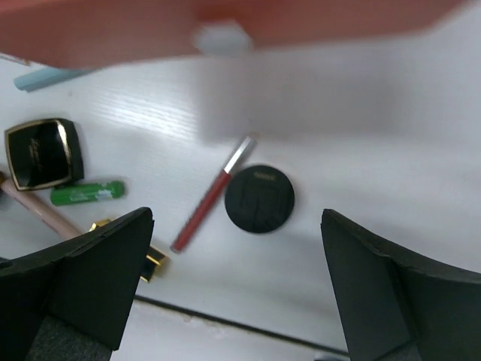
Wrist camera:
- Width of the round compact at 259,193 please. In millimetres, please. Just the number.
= 60
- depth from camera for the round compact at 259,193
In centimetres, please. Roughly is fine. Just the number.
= 26
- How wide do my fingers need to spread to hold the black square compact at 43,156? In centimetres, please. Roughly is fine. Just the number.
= 7
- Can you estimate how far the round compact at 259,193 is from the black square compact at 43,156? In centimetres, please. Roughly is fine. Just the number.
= 21
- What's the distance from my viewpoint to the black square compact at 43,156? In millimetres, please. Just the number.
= 281
